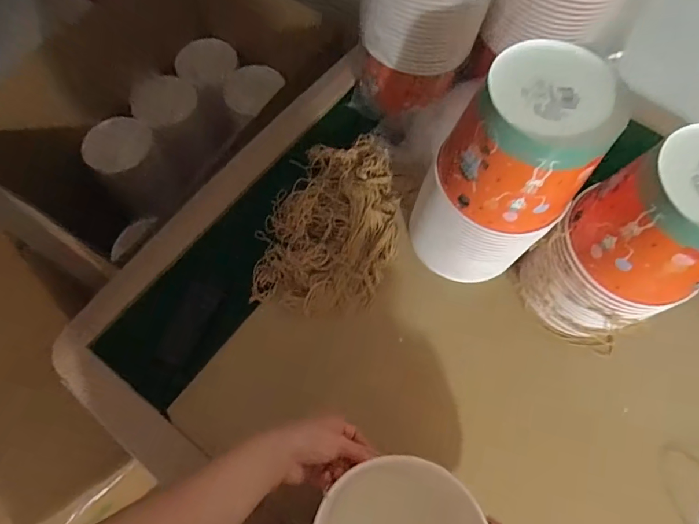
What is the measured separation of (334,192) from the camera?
0.639 metres

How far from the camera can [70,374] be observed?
1.816 ft

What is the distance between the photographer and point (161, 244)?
24.66 inches

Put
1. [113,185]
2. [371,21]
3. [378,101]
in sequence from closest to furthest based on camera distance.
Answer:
[371,21]
[378,101]
[113,185]

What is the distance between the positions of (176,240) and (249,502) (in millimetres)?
378

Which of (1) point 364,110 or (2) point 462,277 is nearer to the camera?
(2) point 462,277

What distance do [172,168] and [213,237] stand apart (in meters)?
0.557

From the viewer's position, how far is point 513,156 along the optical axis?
41.4 cm

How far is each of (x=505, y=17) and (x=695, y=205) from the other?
1.173 feet

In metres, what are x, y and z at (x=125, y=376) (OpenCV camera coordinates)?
(-0.289, 0.148, 0.568)

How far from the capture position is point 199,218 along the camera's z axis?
650 millimetres

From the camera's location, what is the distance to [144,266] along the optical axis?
2.019 ft

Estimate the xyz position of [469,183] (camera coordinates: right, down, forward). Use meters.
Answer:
(0.125, -0.082, 0.466)

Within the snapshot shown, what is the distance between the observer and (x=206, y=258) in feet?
2.082

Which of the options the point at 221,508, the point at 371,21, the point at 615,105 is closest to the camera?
the point at 221,508

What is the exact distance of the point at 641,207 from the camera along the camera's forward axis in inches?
17.05

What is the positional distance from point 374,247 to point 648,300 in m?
0.324

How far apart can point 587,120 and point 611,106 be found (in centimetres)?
3.4

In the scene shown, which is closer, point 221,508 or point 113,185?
point 221,508

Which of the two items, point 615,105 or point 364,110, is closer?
point 615,105

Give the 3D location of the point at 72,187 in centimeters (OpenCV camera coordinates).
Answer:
(-63.1, -16.9, 100.1)

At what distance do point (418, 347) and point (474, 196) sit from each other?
0.241 m

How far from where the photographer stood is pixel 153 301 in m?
0.608
